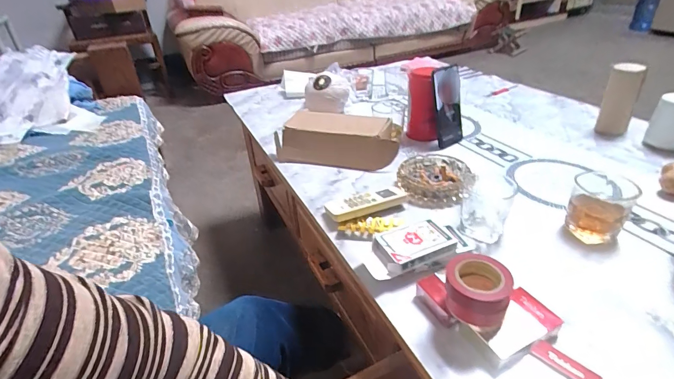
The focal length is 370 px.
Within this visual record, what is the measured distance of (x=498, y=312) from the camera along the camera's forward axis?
0.358 metres

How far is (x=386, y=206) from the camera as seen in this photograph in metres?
0.589

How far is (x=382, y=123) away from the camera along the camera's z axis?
74.5cm

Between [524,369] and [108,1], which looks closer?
[524,369]

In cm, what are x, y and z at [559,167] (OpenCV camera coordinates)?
(43.9, -4.4, 72.0)

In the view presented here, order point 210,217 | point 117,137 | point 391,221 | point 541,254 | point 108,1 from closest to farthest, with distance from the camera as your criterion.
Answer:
point 541,254, point 391,221, point 117,137, point 210,217, point 108,1

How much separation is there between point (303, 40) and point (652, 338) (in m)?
2.146

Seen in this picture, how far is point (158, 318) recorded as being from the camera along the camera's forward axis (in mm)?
276

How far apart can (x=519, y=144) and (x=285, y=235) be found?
76.2 cm

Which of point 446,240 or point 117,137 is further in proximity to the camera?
point 117,137

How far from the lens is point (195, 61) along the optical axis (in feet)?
6.710

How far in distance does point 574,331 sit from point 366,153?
436mm

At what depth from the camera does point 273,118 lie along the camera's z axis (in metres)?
0.940

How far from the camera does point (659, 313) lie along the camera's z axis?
411 mm

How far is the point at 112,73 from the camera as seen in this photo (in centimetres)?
141.2

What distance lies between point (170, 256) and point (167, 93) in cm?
194.1

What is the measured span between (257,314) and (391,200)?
0.870 feet

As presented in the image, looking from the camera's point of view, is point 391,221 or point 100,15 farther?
point 100,15

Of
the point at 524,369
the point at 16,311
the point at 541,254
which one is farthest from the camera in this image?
the point at 541,254

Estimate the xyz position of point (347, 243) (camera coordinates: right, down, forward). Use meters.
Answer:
(0.016, 0.078, 0.536)

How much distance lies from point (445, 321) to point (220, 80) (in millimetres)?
2038

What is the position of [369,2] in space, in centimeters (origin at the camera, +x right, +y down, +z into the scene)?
(23.7, -135.4, 264.4)

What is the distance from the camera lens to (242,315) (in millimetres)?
499
